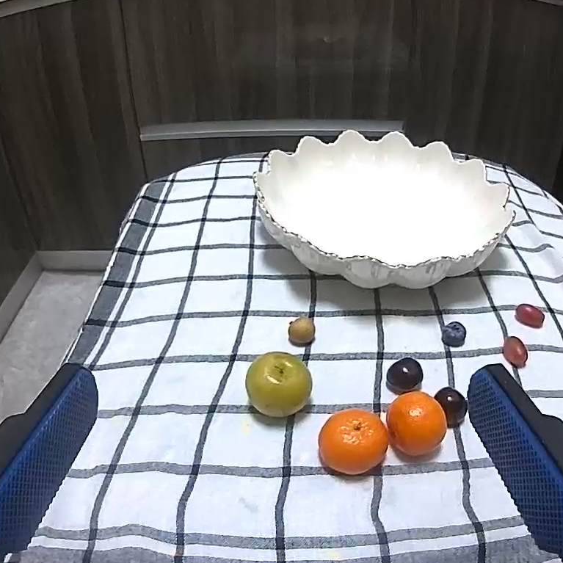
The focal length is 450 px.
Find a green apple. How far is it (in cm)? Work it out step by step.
Location: (277, 380)
Opposite edges: (278, 351), (278, 417)
Span in the image = 417 - 351 = 66 px
Actual span ~ 4.7 cm
Distance = focal length * actual span / span in the image = 450 * 4.7 / 66 = 32.0 cm
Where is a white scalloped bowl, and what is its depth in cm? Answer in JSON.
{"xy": [383, 211], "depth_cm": 54.6}
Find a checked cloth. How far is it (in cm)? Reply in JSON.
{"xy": [196, 553], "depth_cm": 22.5}
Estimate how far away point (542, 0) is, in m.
0.751
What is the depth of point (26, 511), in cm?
6.5
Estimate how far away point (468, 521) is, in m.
0.232
